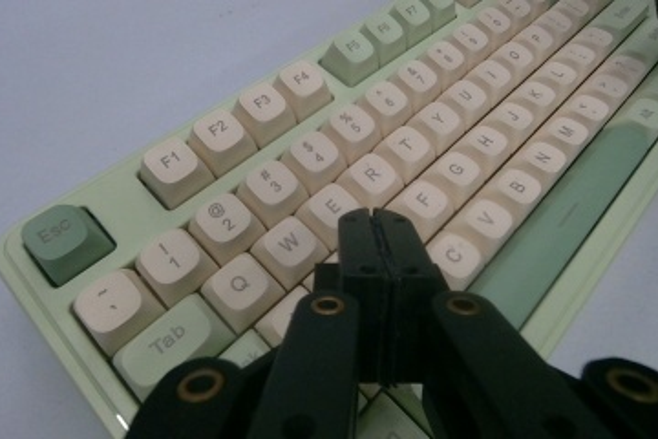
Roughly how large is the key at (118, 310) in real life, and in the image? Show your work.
Real size ≈ 1.8 cm
Endpoints: (95, 282), (137, 334)
Size in pixels = sqrt((137 - 95)^2 + (334 - 282)^2) = 67 px
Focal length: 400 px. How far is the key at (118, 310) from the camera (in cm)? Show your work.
Depth = focal length * real size / size in pixels = 400 * 1.8 / 67 = 10.7 cm
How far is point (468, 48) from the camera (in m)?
0.170
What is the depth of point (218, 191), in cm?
13.2
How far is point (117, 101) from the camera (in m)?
0.193
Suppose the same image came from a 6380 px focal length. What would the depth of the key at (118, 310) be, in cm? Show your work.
Depth = focal length * real size / size in pixels = 6380 * 1.8 / 67 = 171.4 cm
